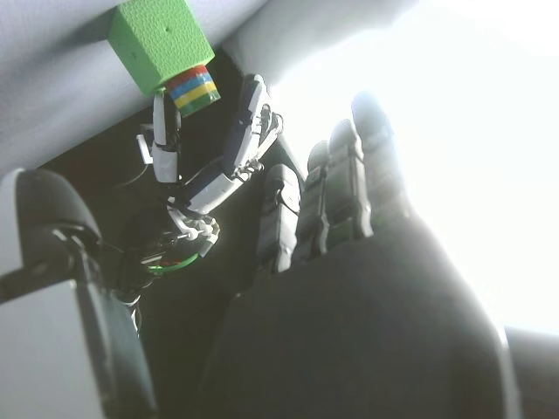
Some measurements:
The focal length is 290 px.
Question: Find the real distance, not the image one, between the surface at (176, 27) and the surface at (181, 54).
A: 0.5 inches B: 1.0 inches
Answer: B

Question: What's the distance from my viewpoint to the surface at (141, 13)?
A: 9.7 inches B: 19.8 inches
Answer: A

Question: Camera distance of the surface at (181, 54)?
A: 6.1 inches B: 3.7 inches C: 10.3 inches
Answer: C

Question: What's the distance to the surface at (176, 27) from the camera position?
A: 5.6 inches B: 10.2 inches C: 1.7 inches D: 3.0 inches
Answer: B

